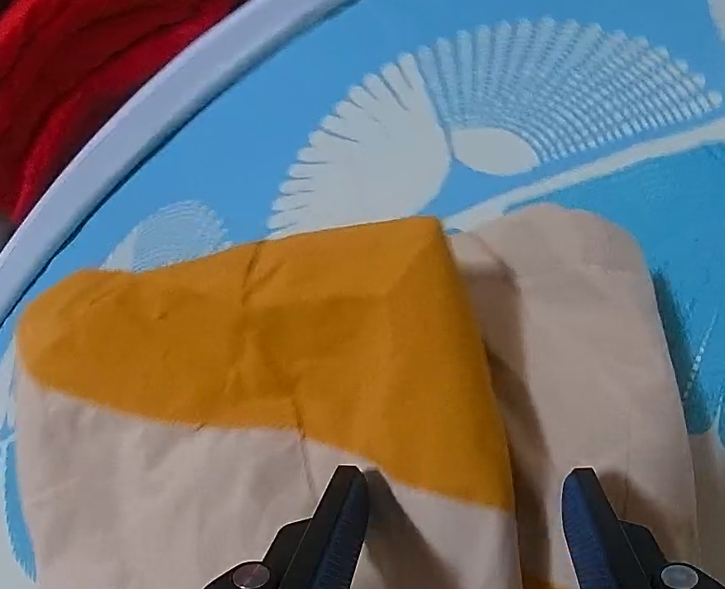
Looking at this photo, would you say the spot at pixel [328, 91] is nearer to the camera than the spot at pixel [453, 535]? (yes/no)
No
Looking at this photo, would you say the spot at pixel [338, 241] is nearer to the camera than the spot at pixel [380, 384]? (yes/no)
No
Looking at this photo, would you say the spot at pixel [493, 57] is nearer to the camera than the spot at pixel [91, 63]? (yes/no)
Yes
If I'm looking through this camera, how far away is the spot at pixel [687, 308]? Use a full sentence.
In camera coordinates, the spot at pixel [687, 308] has a depth of 6.4 inches.
